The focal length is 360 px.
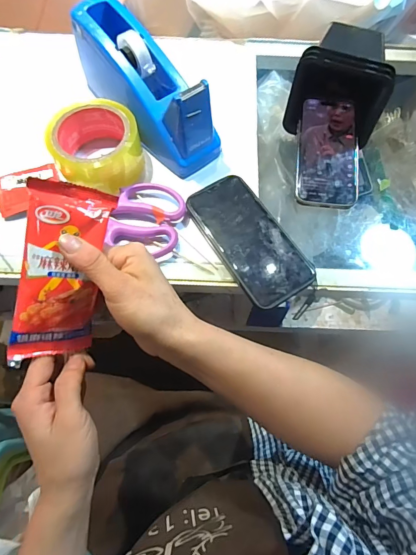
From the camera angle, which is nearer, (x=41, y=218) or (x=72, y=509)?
(x=41, y=218)

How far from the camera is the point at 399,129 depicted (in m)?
0.564

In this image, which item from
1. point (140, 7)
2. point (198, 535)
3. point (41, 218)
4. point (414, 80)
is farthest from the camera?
point (140, 7)

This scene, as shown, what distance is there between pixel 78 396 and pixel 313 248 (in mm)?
326

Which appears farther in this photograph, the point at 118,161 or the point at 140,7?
the point at 140,7

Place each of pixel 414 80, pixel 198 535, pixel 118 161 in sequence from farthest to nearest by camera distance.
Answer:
pixel 414 80 → pixel 118 161 → pixel 198 535

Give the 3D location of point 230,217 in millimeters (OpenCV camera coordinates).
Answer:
(25, -69, 405)

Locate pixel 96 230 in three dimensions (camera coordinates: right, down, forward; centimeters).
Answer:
(-8.5, -3.6, 27.6)

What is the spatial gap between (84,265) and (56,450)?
13.9cm

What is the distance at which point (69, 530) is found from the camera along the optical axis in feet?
0.957

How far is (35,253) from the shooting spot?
26.5 cm

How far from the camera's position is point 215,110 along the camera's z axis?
49.0 cm

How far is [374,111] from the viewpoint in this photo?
1.326ft

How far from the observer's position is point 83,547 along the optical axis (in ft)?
1.025

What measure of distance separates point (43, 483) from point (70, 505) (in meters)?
0.026

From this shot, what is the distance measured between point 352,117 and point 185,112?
8.46 inches

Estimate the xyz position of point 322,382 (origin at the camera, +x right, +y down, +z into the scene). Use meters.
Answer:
(0.093, 0.085, 0.296)

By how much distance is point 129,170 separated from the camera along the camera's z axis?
42.4cm

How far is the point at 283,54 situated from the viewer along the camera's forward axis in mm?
522

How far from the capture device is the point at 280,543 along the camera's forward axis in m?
0.250

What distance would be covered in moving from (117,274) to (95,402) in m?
0.285

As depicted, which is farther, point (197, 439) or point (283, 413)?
point (197, 439)
